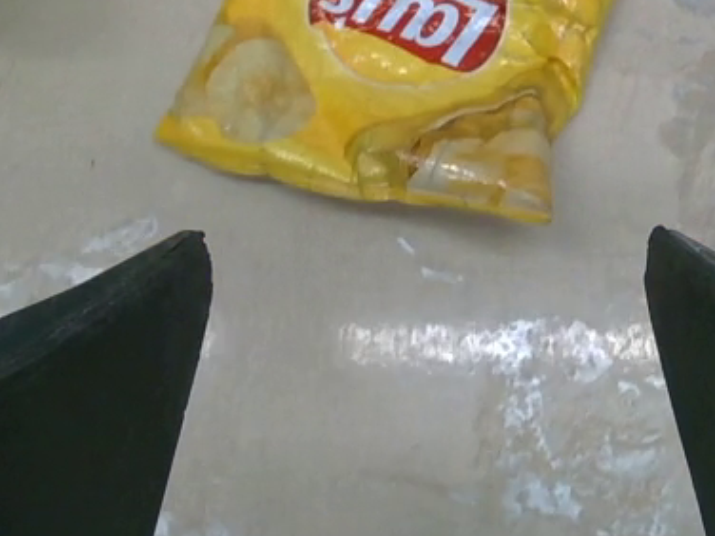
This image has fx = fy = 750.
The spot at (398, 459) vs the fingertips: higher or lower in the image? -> Lower.
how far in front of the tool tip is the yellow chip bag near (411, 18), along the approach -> About 18 cm.
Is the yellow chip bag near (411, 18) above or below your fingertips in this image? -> Above.
